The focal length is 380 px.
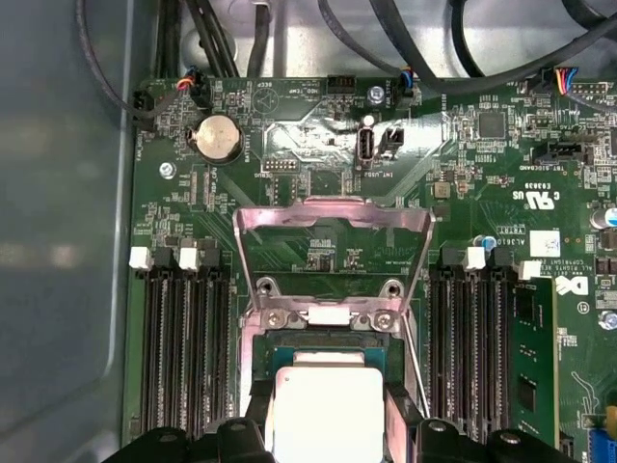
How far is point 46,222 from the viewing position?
12.4 centimetres

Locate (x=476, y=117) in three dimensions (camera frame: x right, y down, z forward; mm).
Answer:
(77, -53, 171)

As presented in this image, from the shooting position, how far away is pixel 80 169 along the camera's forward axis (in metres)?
0.141

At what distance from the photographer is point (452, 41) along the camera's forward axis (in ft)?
0.613

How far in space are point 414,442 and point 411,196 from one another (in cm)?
9.9

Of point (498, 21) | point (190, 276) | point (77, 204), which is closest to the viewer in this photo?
point (77, 204)

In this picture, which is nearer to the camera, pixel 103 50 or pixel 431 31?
pixel 103 50

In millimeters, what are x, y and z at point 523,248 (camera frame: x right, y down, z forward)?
(95, 6, 167)

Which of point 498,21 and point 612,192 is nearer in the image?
point 612,192

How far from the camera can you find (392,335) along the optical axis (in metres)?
0.163

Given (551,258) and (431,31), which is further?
(431,31)

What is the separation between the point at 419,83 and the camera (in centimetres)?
17.3

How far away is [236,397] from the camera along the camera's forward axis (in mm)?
165

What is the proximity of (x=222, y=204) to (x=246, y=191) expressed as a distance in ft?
0.041

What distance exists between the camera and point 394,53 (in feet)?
0.619

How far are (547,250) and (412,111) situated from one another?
0.085m

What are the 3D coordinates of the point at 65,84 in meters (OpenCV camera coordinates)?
(-0.084, -0.053, 0.132)

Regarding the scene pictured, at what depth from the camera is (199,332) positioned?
0.545 ft

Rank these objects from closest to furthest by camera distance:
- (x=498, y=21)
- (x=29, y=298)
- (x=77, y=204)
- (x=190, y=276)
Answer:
1. (x=29, y=298)
2. (x=77, y=204)
3. (x=190, y=276)
4. (x=498, y=21)

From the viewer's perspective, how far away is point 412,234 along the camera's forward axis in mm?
169

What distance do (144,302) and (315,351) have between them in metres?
0.079

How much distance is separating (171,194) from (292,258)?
0.063 metres

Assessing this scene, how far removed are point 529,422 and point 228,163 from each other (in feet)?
0.530
